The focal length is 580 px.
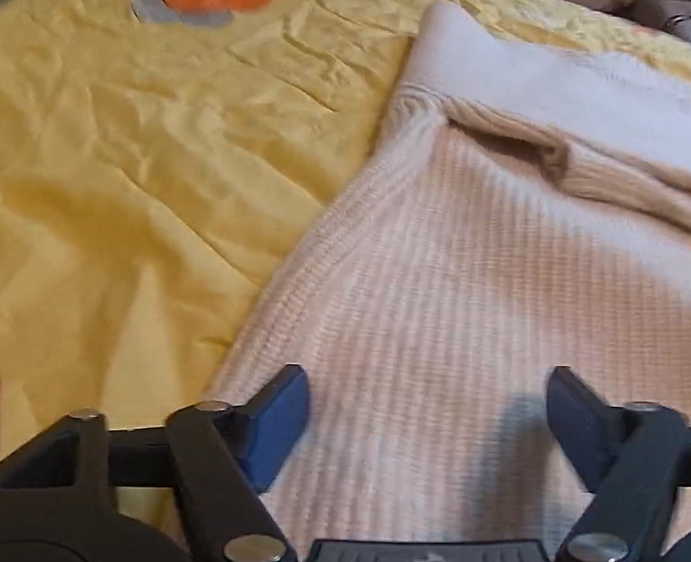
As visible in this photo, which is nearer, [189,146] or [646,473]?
[646,473]

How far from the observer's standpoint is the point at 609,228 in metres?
0.23

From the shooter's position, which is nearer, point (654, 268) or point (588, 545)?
point (588, 545)

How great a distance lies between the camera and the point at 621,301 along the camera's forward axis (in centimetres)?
19.7

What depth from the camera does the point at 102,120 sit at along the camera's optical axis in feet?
0.84

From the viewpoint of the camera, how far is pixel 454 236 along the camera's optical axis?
22.3 cm

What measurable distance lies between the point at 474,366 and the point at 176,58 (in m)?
0.26

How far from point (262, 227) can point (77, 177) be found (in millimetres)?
82

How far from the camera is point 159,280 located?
18.8cm

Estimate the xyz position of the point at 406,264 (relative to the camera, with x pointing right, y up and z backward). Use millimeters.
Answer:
(22, 6, -210)

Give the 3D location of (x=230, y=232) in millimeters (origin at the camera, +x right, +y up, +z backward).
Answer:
(-43, 17, -214)

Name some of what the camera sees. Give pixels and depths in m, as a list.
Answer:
- pale pink knitted sweater (513, 281): 0.208 m
- yellow quilt (107, 124): 0.256 m

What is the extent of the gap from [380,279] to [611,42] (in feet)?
1.51

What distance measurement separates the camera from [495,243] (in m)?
0.22

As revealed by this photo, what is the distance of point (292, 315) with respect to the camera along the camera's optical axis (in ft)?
0.58

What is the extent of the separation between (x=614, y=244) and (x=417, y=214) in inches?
3.20

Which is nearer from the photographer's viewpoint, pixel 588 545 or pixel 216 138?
pixel 588 545

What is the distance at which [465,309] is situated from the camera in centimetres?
19.7
